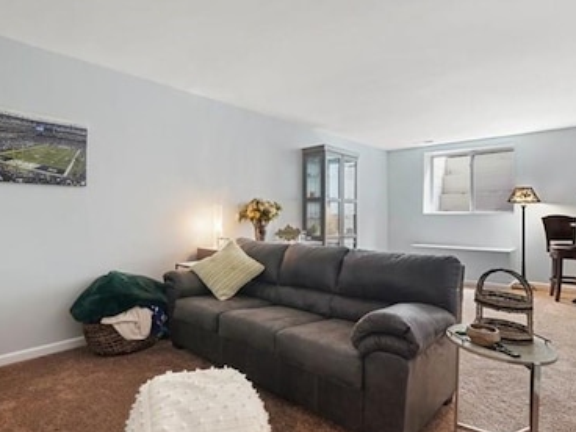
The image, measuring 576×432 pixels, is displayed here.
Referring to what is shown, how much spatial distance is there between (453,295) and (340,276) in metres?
0.78

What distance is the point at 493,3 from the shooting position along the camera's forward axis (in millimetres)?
2267

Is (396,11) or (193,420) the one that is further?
(396,11)

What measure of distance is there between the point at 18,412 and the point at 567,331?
4.52 metres

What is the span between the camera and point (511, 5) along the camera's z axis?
7.47ft

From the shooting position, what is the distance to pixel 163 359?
3005mm

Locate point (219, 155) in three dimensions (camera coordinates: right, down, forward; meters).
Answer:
(-0.77, -0.69, 4.37)

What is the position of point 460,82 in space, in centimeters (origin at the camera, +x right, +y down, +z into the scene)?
(167, -129, 361)

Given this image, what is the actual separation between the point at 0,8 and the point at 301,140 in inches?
142

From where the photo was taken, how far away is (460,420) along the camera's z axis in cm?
215

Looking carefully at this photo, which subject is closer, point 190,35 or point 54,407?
point 54,407

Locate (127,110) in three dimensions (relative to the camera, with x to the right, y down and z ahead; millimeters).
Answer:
(-1478, -984, 3564)

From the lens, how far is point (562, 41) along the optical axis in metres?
2.73

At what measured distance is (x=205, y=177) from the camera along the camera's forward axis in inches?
167

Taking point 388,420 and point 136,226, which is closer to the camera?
point 388,420

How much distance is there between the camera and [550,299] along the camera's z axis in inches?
197

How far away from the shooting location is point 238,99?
4.25 m

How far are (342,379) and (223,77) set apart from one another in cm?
281

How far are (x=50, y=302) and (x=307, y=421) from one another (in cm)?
229

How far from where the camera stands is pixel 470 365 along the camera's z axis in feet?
9.54

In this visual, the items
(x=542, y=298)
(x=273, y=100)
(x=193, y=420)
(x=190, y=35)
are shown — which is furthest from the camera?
(x=542, y=298)

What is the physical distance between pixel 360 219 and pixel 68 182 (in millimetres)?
4659

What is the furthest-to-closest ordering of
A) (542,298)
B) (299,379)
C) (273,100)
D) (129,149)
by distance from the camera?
(542,298), (273,100), (129,149), (299,379)
